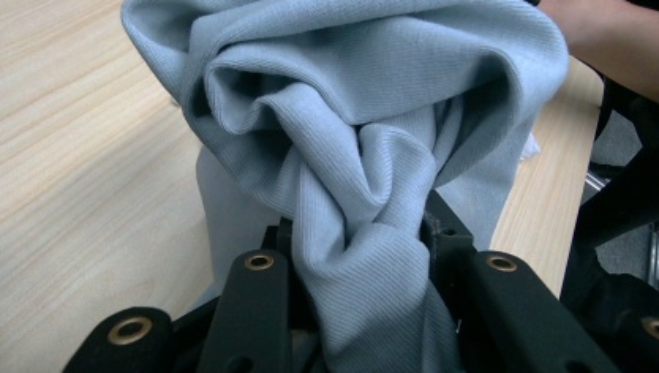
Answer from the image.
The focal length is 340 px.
<question>Could you estimate how far the ribbed cloth at pixel (365, 116) is from the camera in inches? Answer in JSON.</question>
<answer>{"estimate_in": 3.3}</answer>
<question>How far does the spot at (190, 291) lie from the point of view of this shot in inches? Answer in JSON.</question>
<answer>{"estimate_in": 7.6}</answer>
<question>Give me the direct distance from the spot at (190, 291) to the ribbed cloth at pixel (365, 116). (in inches) Answer in JSON.</question>
<answer>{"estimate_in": 6.3}</answer>
<question>Which of the spot at (149, 320) and the spot at (160, 158) is at the greater distance from the camera? Answer in JSON.</question>
<answer>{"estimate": "spot at (160, 158)"}</answer>
<question>How long would a straight line from the spot at (109, 136) to the spot at (542, 67) be in inches? Answer in JSON.</question>
<answer>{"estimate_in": 9.3}</answer>
<question>Estimate how far from the lens the spot at (542, 67) is. (in inches) Answer in JSON.</question>
<answer>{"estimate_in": 3.1}</answer>
<question>How far would I have to move to get from the spot at (375, 130) to the spot at (640, 57) in a straight line in inches? Answer in JSON.</question>
<answer>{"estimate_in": 14.7}</answer>
<question>Determine whether the spot at (640, 57) is positioned at a distance of less than 18 in from the camera. Answer in JSON.</question>
<answer>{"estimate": true}</answer>
